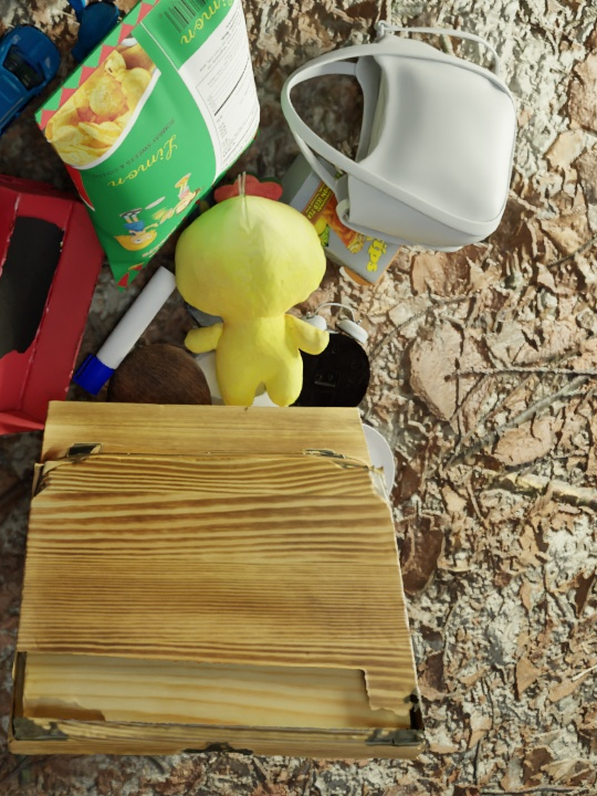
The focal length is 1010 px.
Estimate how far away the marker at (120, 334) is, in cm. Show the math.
Edges: (171, 271), (81, 388)
Real span across the view: about 13.7 cm
Span in pixels = sqrt((171 - 81)^2 + (388 - 271)^2) = 148 px
Depth = focal length * real span / span in pixels = 1010 * 13.7 / 148 = 93.5 cm
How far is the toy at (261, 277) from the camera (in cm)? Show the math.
Edges: (242, 175), (251, 405)
Real span across the view: about 20.4 cm
Span in pixels = sqrt((251 - 242)^2 + (405 - 175)^2) = 230 px
Depth = focal length * real span / span in pixels = 1010 * 20.4 / 230 = 89.6 cm
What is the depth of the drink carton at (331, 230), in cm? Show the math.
Edges: (283, 177), (384, 272)
Real span across the view: about 13.1 cm
Span in pixels = sqrt((384 - 283)^2 + (272 - 177)^2) = 139 px
Depth = focal length * real span / span in pixels = 1010 * 13.1 / 139 = 95.2 cm
